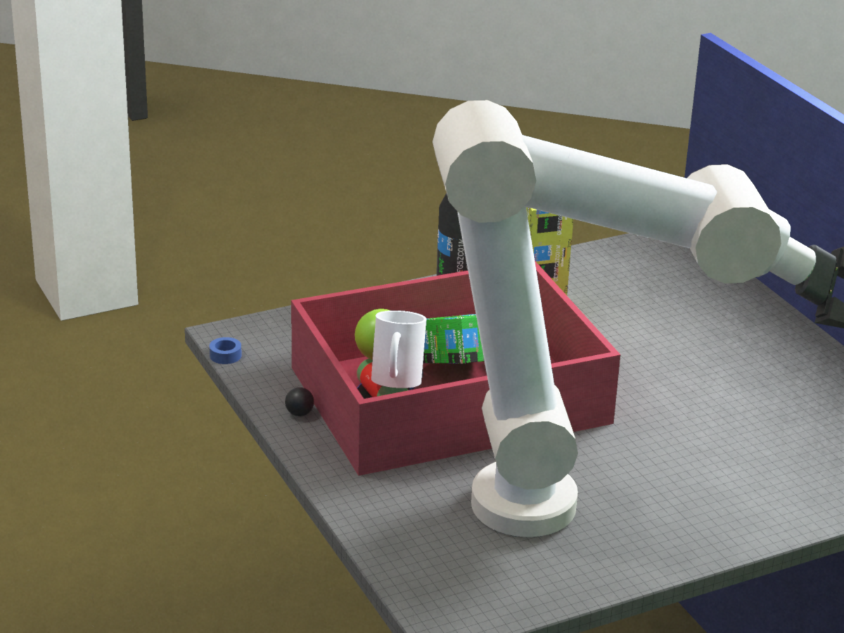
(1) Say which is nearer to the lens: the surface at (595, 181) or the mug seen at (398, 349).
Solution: The surface at (595, 181)
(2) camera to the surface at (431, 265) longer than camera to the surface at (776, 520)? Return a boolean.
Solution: True
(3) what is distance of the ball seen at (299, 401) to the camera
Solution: Around 2.65 m
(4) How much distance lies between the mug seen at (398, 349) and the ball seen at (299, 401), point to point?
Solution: Around 0.18 m
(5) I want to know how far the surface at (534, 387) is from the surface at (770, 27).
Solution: Around 3.17 m
